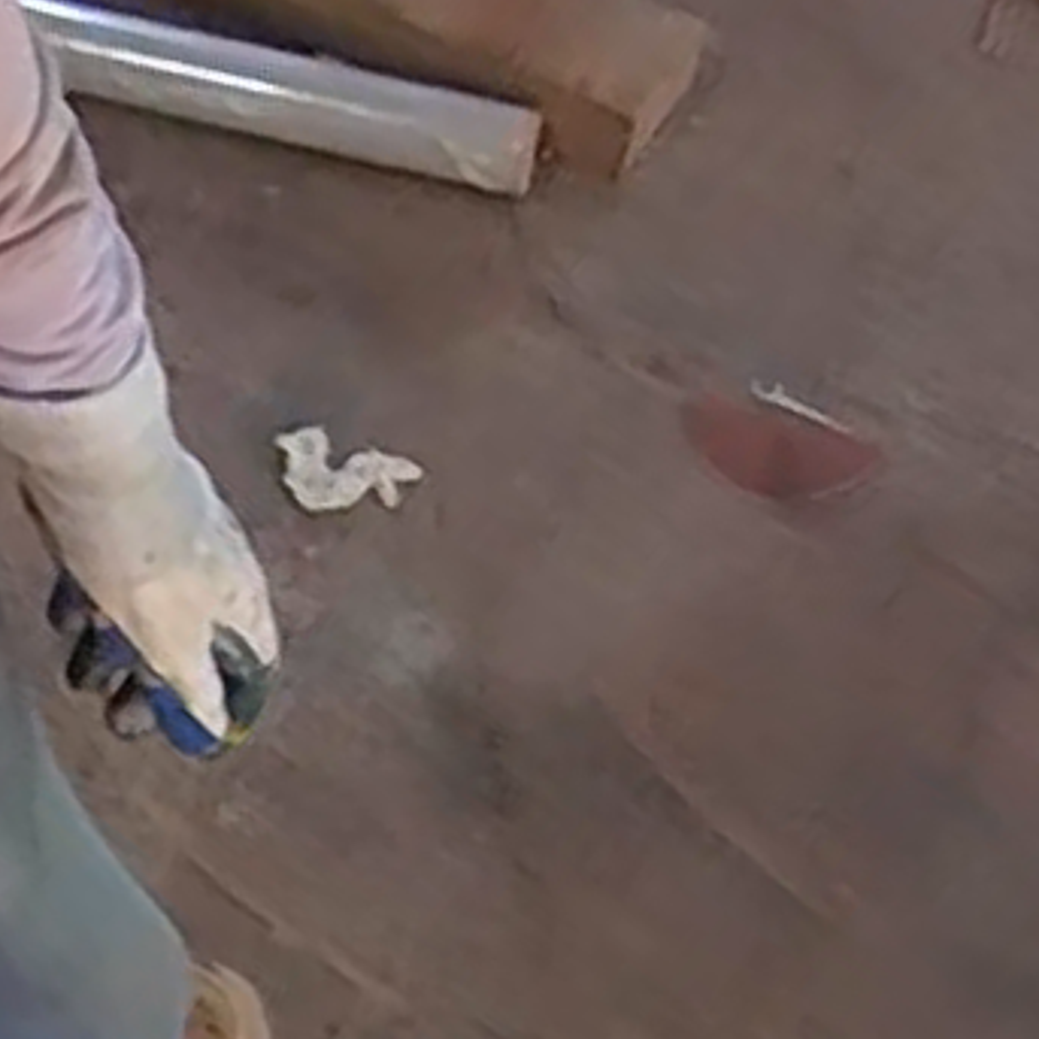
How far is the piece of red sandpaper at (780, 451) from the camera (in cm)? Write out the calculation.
Endpoints: (683, 408), (863, 484)
True size ≈ 16.0 cm
Size in pixels = √((863 - 683)² + (484 - 408)²) = 195 px
Focal length ≈ 1830 px
Depth = focal length × true size / size in pixels = 1830 × 16.0 / 195 = 150.2 cm
